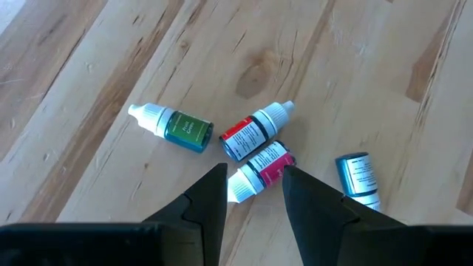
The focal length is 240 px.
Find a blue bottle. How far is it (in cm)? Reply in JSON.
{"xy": [358, 177], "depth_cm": 14.0}
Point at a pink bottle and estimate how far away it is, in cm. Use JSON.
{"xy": [258, 169], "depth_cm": 13.1}
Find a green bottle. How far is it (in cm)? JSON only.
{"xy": [174, 127], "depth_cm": 13.4}
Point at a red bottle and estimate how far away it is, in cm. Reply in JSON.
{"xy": [254, 132], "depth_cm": 13.6}
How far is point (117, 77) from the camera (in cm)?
15.1
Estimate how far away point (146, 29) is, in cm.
15.8
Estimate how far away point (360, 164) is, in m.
0.141
